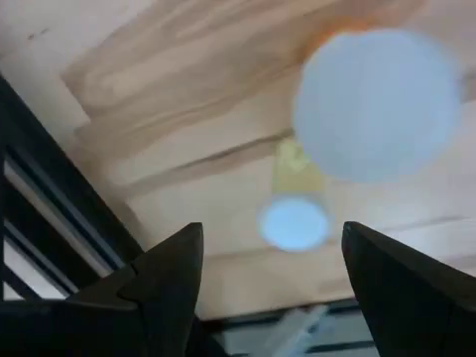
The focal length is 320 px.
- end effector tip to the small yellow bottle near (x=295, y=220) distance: 0.6in
